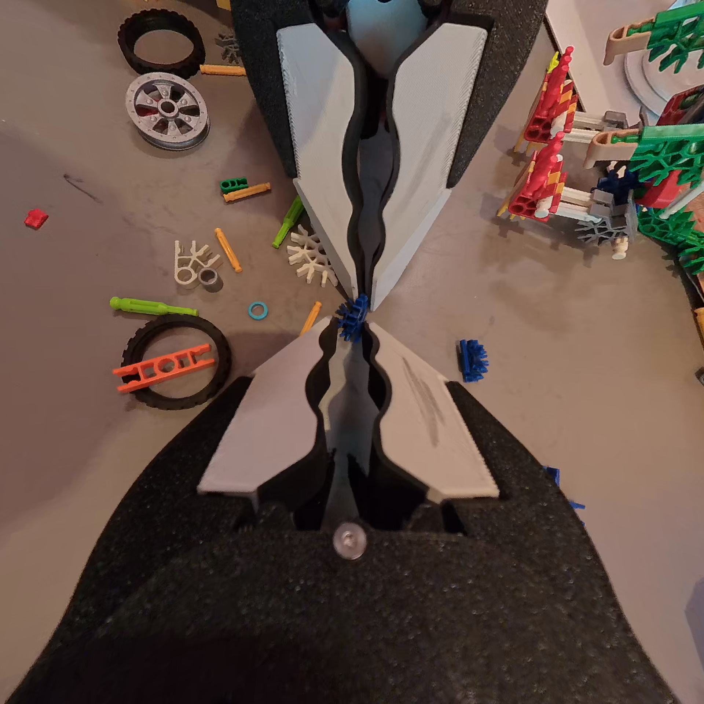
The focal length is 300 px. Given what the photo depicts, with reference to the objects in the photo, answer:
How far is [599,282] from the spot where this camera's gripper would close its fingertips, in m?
0.16

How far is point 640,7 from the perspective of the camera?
24.0 cm

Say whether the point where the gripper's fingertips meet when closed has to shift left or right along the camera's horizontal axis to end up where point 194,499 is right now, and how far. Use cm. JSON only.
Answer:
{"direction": "left", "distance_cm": 3.3}

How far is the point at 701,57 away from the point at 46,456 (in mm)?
336

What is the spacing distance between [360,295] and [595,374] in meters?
0.14

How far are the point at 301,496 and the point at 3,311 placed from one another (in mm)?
168

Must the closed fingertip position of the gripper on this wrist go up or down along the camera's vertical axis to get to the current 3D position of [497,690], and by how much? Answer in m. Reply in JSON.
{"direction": "down", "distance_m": 0.057}

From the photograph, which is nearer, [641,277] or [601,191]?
[601,191]

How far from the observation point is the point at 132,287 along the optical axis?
0.14m

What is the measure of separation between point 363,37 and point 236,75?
4.63 inches

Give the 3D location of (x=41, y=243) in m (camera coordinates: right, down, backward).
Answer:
(-0.150, -0.053, -0.143)

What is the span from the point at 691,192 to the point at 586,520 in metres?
0.18

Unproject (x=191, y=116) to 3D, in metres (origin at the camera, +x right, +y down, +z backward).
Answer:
(-0.088, -0.129, -0.162)

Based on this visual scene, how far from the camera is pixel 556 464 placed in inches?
6.06

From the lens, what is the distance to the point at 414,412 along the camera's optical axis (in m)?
0.08

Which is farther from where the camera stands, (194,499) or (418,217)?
(418,217)

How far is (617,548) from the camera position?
14.8 cm

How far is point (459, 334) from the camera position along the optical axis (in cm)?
16.3

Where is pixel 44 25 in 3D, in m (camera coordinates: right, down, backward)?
(-0.174, -0.185, -0.168)

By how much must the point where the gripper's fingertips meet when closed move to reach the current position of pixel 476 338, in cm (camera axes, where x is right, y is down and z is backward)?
(6.8, 0.7, -1.1)

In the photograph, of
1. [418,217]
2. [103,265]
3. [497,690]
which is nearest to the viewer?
[497,690]

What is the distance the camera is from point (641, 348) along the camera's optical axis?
176mm

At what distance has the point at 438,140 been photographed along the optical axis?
0.10 m

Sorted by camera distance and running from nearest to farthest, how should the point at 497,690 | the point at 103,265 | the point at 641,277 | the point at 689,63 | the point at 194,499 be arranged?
the point at 497,690
the point at 194,499
the point at 103,265
the point at 641,277
the point at 689,63

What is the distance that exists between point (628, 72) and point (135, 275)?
0.35 meters

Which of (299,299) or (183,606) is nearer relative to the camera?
(183,606)

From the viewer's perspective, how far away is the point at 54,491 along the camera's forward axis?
0.12 metres
